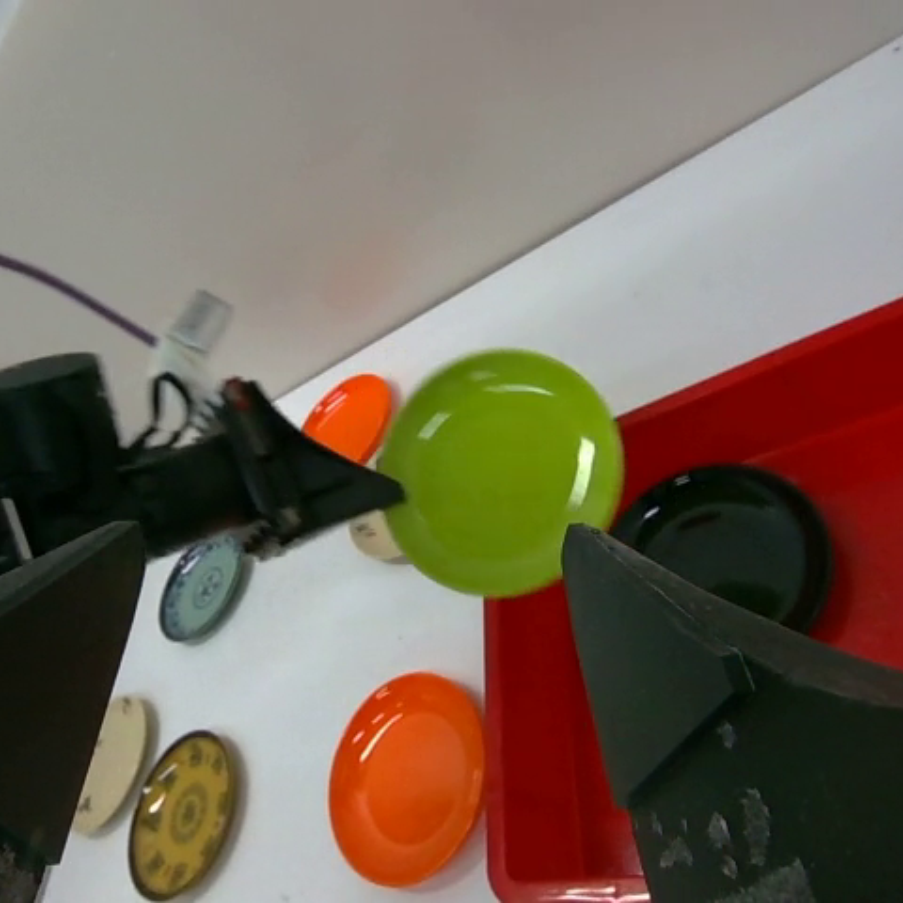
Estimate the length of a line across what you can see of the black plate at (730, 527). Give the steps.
Real size: about 12.8 cm
Edge pixels: (651, 488), (830, 577)
Size in pixels = sqrt((830 - 651)^2 + (577 - 488)^2) = 200 px
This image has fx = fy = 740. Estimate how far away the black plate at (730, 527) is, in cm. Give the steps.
Distance from the camera = focal length * real size / size in pixels = 740 * 12.8 / 200 = 47.4 cm
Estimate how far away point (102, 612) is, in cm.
12.9
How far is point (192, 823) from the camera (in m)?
0.70
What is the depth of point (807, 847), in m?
0.07
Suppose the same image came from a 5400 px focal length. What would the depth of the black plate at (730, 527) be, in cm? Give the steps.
Distance from the camera = focal length * real size / size in pixels = 5400 * 12.8 / 200 = 345.6 cm
